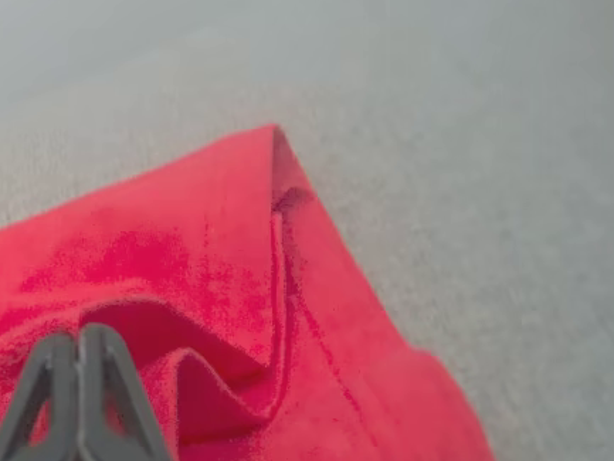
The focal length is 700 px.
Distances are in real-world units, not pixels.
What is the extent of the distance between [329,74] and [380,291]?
0.372ft

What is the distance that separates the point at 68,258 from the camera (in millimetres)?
194

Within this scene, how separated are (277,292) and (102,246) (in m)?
0.054

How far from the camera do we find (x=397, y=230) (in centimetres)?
19.5

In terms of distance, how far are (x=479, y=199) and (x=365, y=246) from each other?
29 millimetres

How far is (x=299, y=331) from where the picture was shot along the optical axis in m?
0.170

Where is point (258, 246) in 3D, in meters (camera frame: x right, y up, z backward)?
(-0.012, -0.004, -0.184)

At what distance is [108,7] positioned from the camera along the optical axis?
628 mm

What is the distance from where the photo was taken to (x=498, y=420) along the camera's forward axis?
14.9 cm

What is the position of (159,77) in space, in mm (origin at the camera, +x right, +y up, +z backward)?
(-64, 69, -316)

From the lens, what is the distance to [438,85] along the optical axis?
0.243m

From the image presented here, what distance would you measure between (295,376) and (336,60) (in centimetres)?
15.0

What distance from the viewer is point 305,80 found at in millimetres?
270

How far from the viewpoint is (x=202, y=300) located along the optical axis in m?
0.176

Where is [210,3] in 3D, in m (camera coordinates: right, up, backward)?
(-0.085, 0.202, -0.649)

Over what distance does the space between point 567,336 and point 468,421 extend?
3.2 centimetres

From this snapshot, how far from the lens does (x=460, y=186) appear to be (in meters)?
0.202
